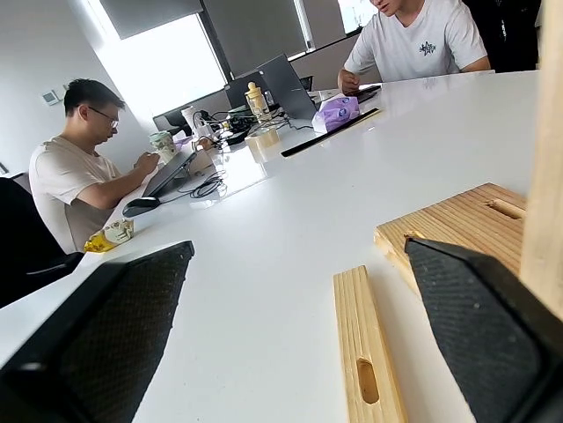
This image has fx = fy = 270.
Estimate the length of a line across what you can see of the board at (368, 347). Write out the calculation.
True size ≈ 3.0 cm
Edge pixels: (341, 355), (385, 343)
Size in the image = √((385 - 341)² + (355 - 343)²) = 46 px
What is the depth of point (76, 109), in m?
0.972
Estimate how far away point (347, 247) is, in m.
0.295
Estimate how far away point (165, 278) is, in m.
0.082
